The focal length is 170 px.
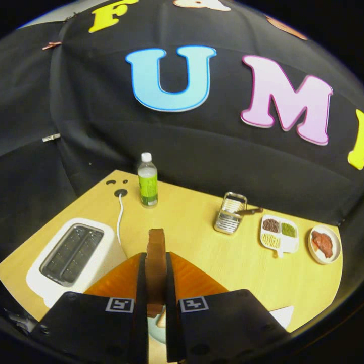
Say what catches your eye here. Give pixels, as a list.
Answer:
- bread slice [157, 263]

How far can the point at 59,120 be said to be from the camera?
67.7 centimetres

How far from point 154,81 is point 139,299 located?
2.237ft

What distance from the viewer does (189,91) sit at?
1.677 ft

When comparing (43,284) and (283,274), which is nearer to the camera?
(43,284)

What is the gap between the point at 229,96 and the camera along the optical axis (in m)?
0.487

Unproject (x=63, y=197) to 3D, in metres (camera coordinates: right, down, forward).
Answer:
(-0.724, 0.100, 0.830)

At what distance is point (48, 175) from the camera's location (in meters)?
0.711

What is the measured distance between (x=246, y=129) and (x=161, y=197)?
0.440 meters

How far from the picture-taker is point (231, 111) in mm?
520

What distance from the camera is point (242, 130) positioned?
1.802 ft

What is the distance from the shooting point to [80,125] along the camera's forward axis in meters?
0.723

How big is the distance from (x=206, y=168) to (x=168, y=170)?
174mm

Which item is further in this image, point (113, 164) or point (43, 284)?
point (113, 164)

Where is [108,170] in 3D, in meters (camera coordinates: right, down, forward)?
(-0.409, -0.077, 0.862)

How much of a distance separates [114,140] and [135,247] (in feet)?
1.892

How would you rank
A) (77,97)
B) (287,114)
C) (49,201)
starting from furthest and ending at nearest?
(49,201) → (77,97) → (287,114)

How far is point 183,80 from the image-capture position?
1.602 feet
